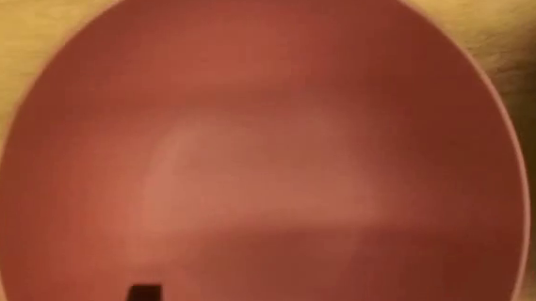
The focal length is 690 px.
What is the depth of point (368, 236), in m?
0.280
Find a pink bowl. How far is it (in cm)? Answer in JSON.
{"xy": [264, 154], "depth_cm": 27.8}
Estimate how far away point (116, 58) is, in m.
0.234
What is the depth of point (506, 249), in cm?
22.4
